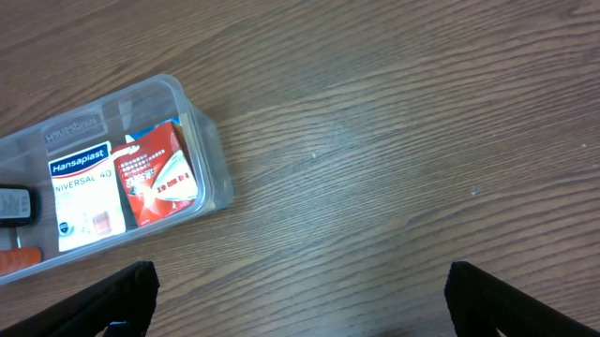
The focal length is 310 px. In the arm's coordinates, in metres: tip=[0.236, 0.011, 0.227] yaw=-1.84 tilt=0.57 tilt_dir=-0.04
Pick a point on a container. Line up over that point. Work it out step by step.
Container: at (127, 111)
Where the gripper would land: (329, 226)
Gap right in the picture ≈ -0.201 m
Gap up in the picture ≈ 0.115 m
Picture right, in the arm's axes = (cos(yaw), sin(yaw)) = (cos(-1.84), sin(-1.84)) = (-0.266, -0.964)
Picture up, in the arm's axes = (-sin(yaw), cos(yaw)) = (0.964, -0.266)
Move = gap right * picture right + gap up * picture up = -0.201 * (-0.266, -0.964) + 0.115 * (0.964, -0.266) = (0.164, 0.163) m
New position = tip + move = (0.236, 0.011) + (0.164, 0.163) = (0.400, 0.174) m
Length of the move = sqrt(0.164^2 + 0.163^2) = 0.231 m
Lined up to begin with (within 0.02 m)? 0.231 >= 0.02, so no
